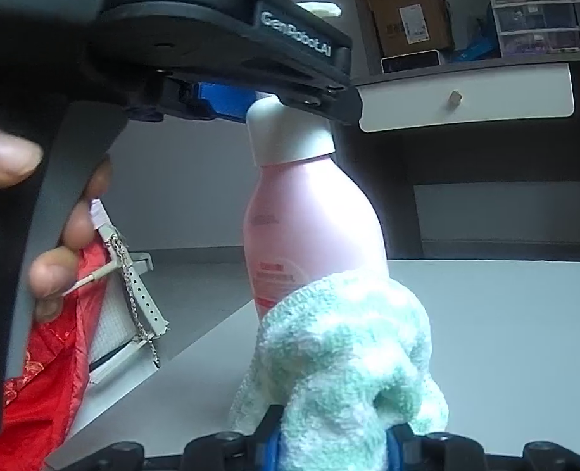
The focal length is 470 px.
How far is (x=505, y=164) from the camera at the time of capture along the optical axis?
58.94 inches

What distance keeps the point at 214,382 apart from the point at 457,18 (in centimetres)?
148.4

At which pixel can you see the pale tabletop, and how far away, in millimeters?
(565,361), 255 millimeters

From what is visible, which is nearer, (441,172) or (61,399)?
(61,399)

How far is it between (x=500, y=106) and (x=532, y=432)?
94.4 centimetres

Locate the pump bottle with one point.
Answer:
(311, 222)

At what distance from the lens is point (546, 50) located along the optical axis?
3.612ft

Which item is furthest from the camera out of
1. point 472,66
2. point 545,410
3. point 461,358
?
point 472,66

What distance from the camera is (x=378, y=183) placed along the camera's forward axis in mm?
1509

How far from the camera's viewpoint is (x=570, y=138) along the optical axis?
1.330m

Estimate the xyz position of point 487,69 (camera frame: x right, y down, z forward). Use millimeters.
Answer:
(439, -397, 972)

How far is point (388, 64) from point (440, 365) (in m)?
1.400

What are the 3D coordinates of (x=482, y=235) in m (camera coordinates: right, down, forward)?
(0.709, -0.012, 1.646)

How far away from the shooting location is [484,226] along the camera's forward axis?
162.7 centimetres

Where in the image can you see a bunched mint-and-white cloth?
[343, 361]

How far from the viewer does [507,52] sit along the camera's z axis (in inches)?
45.94

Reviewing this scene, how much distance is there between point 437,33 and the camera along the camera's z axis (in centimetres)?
137.6

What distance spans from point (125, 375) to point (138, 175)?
190.1 centimetres

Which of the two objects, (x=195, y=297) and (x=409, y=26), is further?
(x=195, y=297)

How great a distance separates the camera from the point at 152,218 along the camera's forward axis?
2604 millimetres
